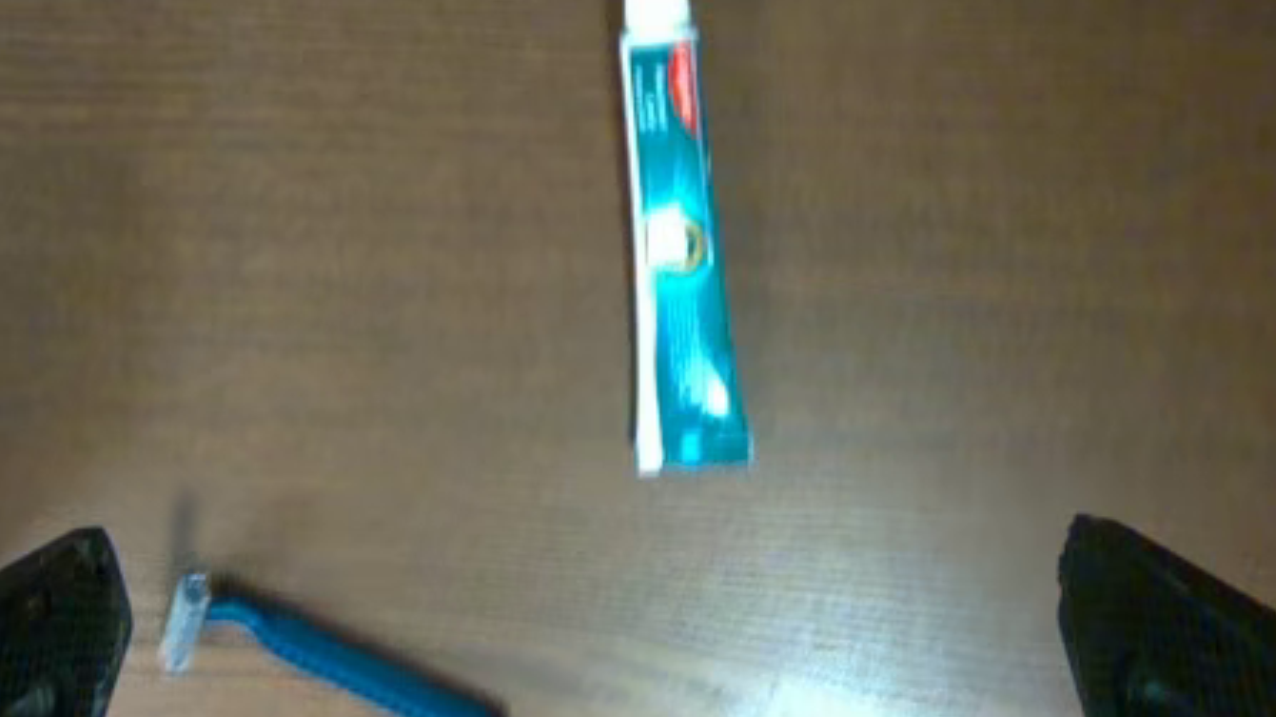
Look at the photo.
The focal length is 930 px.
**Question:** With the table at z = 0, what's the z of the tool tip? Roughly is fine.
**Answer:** 186 mm

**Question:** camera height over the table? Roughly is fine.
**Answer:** 277 mm

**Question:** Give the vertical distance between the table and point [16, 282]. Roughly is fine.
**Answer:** 0 mm

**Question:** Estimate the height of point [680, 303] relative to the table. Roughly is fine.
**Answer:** 17 mm

